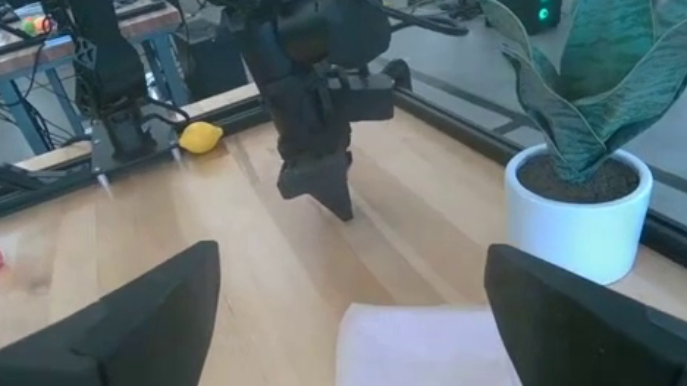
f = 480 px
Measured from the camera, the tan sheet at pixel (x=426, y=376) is 12 in away.
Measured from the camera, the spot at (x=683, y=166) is 69 in away.
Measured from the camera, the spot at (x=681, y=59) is 9 in away.
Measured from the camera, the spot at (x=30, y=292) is 18 in away.
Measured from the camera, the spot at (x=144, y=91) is 26 in away.
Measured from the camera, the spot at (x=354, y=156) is 23 in away.
